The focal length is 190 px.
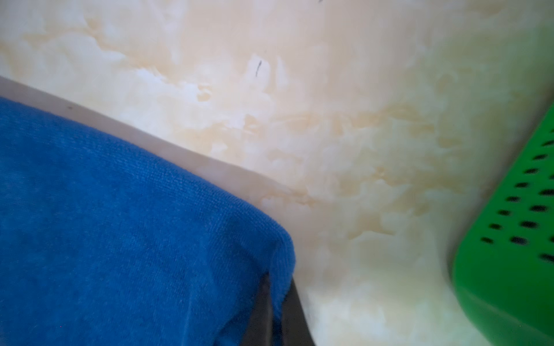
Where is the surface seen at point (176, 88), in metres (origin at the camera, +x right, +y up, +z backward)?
(-0.052, 0.042, -0.102)

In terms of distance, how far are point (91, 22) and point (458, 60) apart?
0.196 m

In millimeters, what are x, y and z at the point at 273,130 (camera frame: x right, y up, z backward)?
(-1, 22, -105)

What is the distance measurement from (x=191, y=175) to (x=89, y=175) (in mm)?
50

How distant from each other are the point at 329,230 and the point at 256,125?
0.068 m

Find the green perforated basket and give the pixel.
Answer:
[509, 239]

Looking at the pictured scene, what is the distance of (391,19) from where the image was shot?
4.12 inches

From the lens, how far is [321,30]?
10.3 centimetres

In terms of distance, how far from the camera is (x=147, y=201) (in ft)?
0.328

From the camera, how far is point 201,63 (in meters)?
0.102

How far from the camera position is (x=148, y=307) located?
0.347 ft

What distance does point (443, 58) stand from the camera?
0.107 meters

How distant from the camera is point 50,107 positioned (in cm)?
10.0

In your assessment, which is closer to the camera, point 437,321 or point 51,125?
point 51,125

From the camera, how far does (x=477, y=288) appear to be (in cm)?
9.2

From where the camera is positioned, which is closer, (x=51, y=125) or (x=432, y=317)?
(x=51, y=125)

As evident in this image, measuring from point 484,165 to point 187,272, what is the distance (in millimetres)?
176
